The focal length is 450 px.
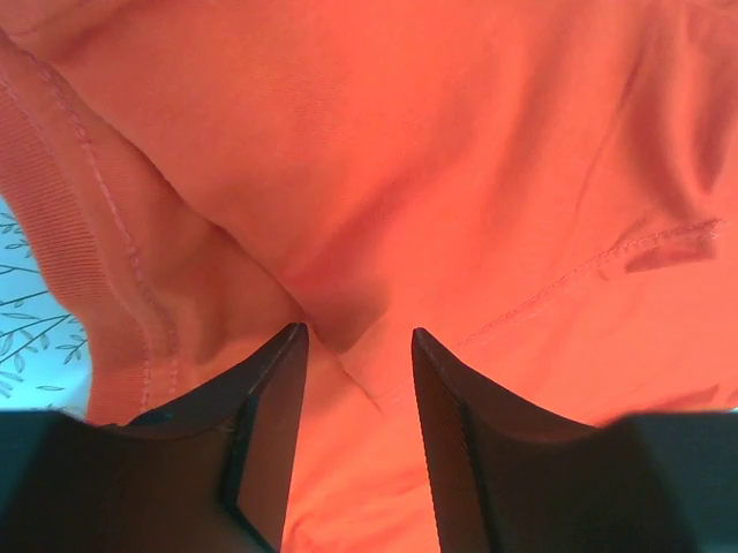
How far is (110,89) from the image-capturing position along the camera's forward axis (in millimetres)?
112

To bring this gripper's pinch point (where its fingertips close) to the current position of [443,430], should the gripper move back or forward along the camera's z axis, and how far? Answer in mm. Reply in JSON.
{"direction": "back", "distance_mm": 61}

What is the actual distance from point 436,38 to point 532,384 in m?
0.16

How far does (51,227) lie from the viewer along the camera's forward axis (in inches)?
4.90

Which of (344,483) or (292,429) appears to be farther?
(344,483)

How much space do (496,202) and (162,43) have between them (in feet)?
0.37

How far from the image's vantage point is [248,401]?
0.08 metres

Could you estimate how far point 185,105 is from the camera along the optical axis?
0.12 meters

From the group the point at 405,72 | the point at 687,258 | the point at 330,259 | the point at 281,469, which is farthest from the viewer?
the point at 687,258

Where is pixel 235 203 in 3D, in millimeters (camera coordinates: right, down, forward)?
(-36, -23, 132)

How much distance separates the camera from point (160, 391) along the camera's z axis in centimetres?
15.6

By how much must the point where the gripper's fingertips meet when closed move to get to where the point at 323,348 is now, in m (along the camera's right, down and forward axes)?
(-0.012, 0.008, 0.021)

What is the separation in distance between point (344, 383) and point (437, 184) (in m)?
0.09

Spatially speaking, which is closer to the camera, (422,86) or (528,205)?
(422,86)

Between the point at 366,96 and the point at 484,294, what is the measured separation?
9.2cm

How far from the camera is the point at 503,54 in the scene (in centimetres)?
13.6

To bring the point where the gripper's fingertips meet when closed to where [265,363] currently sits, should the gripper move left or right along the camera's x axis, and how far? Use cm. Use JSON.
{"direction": "left", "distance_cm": 2.1}

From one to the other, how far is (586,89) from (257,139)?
10.9cm

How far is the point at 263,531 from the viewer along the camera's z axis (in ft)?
0.29

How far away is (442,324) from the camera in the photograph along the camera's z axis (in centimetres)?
18.2

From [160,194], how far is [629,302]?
0.20 metres

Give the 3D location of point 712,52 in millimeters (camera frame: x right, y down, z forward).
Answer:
(112, -73, 143)

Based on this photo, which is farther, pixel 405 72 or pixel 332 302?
pixel 332 302

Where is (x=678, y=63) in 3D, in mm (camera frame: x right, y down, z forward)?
(103, -70, 144)

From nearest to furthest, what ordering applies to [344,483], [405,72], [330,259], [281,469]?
1. [281,469]
2. [405,72]
3. [330,259]
4. [344,483]

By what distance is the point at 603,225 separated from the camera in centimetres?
18.0

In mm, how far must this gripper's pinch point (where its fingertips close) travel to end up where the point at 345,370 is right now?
34
